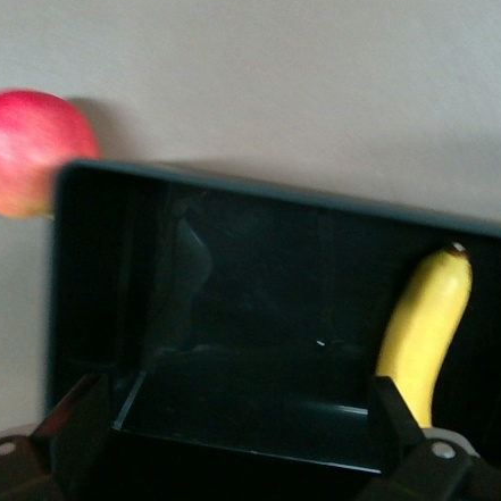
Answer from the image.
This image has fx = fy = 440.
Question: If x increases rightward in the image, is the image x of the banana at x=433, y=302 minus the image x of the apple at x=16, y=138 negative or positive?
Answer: positive

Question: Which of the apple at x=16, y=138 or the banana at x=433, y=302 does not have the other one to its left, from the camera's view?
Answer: the apple

